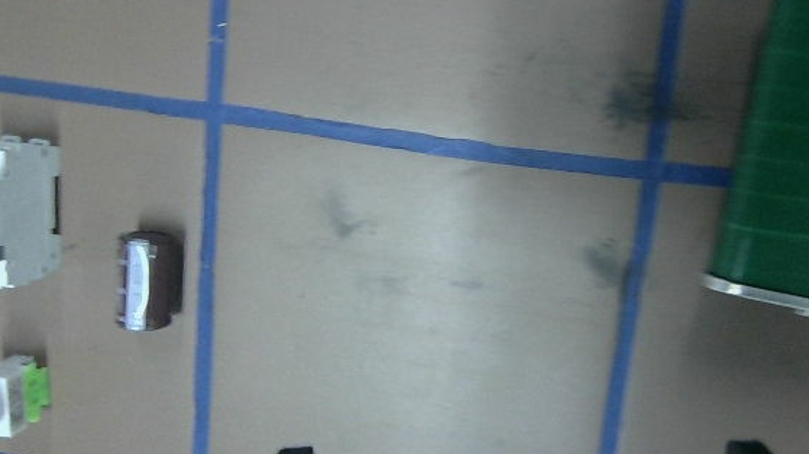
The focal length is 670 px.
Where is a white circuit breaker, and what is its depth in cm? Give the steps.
Pixel: (29, 253)
Endpoints: (28, 140), (28, 282)
Size in the image = 282 - 140 = 142 px
Physical size ≈ 8.2 cm
Distance = focal length · physical size / size in the image = 670 · 8.2 / 142 = 38.7 cm
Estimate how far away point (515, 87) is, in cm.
36.1
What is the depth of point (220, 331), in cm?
40.2
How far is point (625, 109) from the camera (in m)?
0.36
